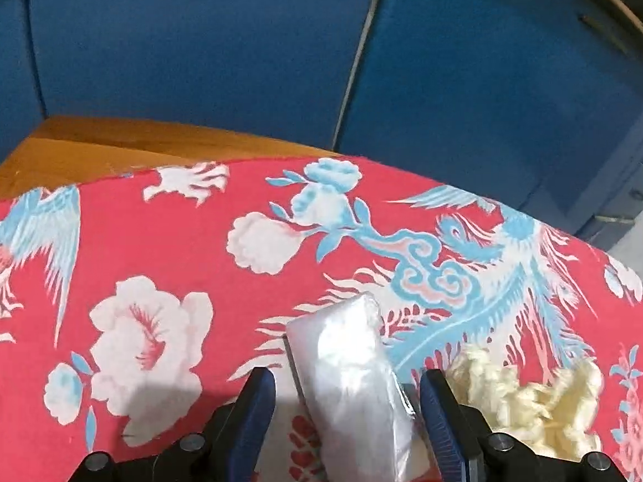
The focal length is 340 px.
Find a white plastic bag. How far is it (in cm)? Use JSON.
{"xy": [359, 409], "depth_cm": 11.0}
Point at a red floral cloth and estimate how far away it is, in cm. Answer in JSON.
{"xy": [95, 317], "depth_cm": 12.2}
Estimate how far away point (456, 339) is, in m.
0.16
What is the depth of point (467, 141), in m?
0.49
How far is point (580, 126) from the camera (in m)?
0.50
